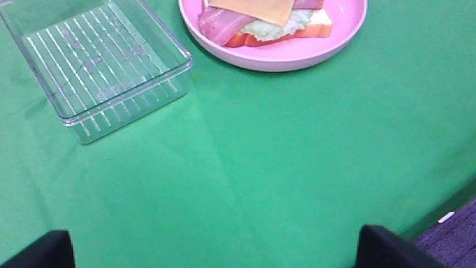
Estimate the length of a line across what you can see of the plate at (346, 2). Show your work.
Real size ≈ 19.9 cm
Opposite edges: (182, 15), (364, 15)
Size in the image = 364 − 182 = 182 px
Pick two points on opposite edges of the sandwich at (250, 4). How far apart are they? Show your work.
Real size ≈ 13.3 cm
Opposite edges: (203, 6), (323, 1)
Size in the image = √((323 − 203)² + (6 − 1)²) = 120 px
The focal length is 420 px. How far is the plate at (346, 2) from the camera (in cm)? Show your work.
Distance from the camera = focal length × real size / size in the image = 420 × 19.9 / 182 = 45.9 cm
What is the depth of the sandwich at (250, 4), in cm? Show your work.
Distance from the camera = focal length × real size / size in the image = 420 × 13.3 / 120 = 46.5 cm
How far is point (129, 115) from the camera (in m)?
0.416
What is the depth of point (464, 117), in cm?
42.8
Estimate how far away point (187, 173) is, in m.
0.393
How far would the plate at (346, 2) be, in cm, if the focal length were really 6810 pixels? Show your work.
Distance from the camera = focal length × real size / size in the image = 6810 × 19.9 / 182 = 744.6 cm
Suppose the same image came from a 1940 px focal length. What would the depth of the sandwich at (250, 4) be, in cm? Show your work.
Distance from the camera = focal length × real size / size in the image = 1940 × 13.3 / 120 = 215.0 cm
